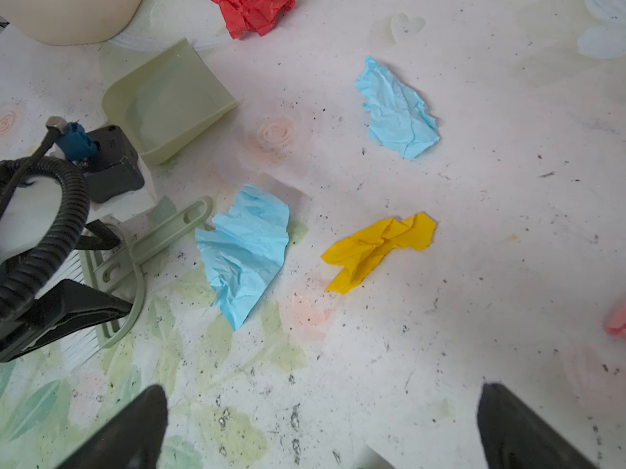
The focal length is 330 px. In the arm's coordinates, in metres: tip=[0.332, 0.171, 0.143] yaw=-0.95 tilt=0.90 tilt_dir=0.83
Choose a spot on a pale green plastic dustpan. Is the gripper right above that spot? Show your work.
Pale green plastic dustpan: pixel (168, 104)
Spot straight below the gripper: (372, 383)
Error right in the picture ≈ -0.203 m
Error up in the picture ≈ 0.254 m
Picture right, in the arm's axes = (cos(yaw), sin(yaw)) = (cos(-0.95), sin(-0.95)) = (0.582, -0.813)
Picture up, in the arm's axes = (-sin(yaw), cos(yaw)) = (0.813, 0.582)
Move = error right × picture right + error up × picture up = -0.203 × (0.582, -0.813) + 0.254 × (0.813, 0.582) = (0.088, 0.313) m
Goal = tip + move = (0.332, 0.171) + (0.088, 0.313) = (0.420, 0.484) m
Distance to move = √(0.088² + 0.313²) = 0.325 m
Lined up (within 0.02 m)? 0.325 ≥ 0.02, so no
